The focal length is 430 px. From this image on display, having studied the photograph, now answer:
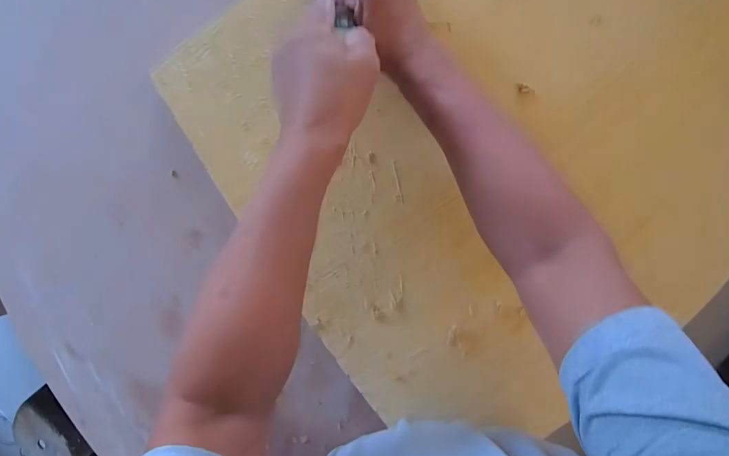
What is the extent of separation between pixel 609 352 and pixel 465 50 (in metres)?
0.345

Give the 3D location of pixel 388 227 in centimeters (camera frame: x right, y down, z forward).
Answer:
(2.6, 0.0, 46.6)

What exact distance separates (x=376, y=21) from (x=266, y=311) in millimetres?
262

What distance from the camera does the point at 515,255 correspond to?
325 millimetres

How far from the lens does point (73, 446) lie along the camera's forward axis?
95.2 cm

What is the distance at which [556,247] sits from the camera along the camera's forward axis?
29.3 cm

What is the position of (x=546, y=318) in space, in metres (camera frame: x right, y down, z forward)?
(0.136, 0.070, 0.291)

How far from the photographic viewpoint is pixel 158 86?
44.7 centimetres

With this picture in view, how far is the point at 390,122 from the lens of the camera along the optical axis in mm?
448

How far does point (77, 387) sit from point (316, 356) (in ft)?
1.329

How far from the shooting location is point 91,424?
1.790 ft

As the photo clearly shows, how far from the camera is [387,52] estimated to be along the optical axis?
35.8cm

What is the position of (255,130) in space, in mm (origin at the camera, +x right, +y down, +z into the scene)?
(-119, -107, 447)

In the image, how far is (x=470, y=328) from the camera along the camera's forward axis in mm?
480

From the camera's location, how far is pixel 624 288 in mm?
273
